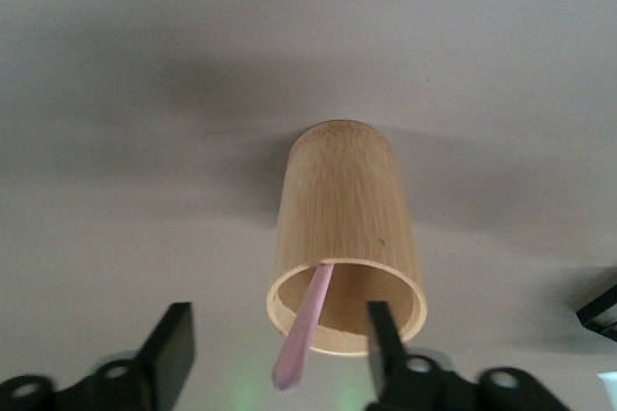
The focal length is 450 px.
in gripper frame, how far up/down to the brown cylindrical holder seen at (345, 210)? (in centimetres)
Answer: up: 2.3 centimetres
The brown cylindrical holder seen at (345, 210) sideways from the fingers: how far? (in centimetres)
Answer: right: 2.9 centimetres
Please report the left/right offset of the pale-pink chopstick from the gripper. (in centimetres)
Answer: right: 0.4 centimetres
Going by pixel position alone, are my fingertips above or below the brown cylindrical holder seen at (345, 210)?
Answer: below
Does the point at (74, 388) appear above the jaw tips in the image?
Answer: no
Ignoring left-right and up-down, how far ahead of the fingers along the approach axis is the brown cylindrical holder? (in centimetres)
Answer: 7.0 centimetres
